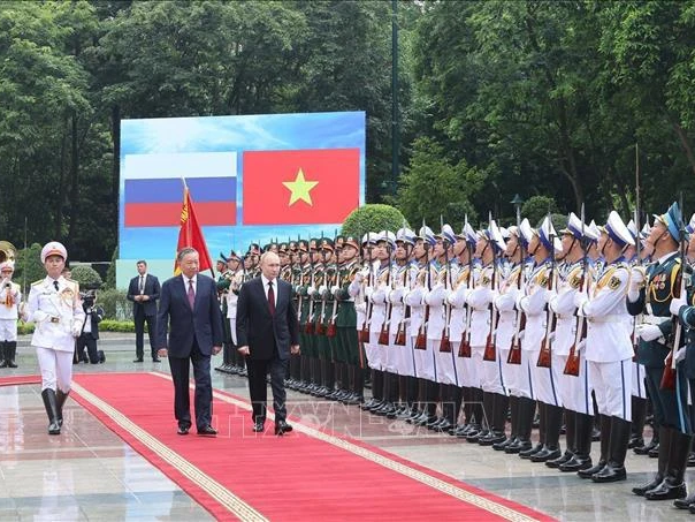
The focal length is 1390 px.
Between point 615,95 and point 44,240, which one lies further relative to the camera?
point 44,240

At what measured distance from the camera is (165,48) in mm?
46768

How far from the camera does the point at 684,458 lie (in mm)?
9400

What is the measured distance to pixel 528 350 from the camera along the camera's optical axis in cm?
1148

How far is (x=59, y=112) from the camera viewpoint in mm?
46090

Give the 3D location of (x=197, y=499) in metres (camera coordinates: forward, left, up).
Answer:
(9.43, 1.02, -1.62)

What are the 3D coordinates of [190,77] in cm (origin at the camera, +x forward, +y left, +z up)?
(4623, 522, 608)

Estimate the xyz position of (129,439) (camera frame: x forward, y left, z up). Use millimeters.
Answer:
(13045, 2045, -1673)

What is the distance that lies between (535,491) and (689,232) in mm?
2093

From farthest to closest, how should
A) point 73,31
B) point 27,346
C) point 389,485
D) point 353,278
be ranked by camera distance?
point 73,31 > point 27,346 > point 353,278 > point 389,485

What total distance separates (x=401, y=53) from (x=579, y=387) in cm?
3919

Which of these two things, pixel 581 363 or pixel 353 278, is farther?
pixel 353 278

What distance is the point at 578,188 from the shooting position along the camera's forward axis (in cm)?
3614

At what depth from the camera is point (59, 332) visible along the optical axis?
1361 centimetres

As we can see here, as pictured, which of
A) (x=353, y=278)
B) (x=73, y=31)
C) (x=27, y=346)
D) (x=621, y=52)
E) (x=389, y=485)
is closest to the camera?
(x=389, y=485)

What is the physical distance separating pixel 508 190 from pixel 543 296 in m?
29.2

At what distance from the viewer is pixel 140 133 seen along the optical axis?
34.8 m

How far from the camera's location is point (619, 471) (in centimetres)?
1017

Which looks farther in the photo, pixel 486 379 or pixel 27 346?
pixel 27 346

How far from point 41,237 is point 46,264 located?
40.4 meters

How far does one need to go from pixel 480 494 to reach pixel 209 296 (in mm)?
4976

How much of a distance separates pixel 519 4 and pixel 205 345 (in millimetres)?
20129

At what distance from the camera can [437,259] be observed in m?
13.6
